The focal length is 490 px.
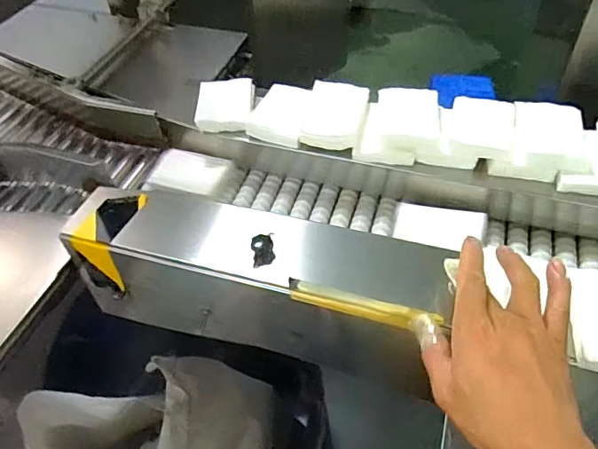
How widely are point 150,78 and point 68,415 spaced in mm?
632

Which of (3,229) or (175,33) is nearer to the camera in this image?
(3,229)

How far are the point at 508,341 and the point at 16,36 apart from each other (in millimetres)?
863

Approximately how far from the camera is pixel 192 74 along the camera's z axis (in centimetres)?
102.8

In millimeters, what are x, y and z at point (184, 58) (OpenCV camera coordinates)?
(-235, -340, 1008)

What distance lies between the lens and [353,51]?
97.25 inches

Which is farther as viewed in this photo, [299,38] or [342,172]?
[299,38]

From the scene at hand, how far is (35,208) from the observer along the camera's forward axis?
26.53 inches

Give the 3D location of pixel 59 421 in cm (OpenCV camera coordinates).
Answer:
(-40.0, 32.7, 82.1)

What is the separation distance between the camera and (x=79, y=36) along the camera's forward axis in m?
0.962

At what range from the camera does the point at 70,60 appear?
958 millimetres

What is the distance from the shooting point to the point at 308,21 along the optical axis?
1707 mm

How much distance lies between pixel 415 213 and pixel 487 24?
7.007 feet

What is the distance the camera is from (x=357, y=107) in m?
0.632

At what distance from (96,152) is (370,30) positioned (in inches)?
82.35

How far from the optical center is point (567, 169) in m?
0.553

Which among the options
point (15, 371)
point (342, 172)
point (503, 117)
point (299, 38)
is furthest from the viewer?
point (299, 38)

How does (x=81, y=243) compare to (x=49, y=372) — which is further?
(x=49, y=372)

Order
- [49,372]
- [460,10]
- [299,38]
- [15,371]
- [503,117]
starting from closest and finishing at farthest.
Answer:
1. [503,117]
2. [15,371]
3. [49,372]
4. [299,38]
5. [460,10]

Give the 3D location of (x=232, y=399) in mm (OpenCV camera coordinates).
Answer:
(-108, 287, 808)

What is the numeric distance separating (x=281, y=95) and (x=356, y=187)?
0.161m

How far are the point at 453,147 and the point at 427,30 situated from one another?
211.7 centimetres

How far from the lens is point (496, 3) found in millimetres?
2305
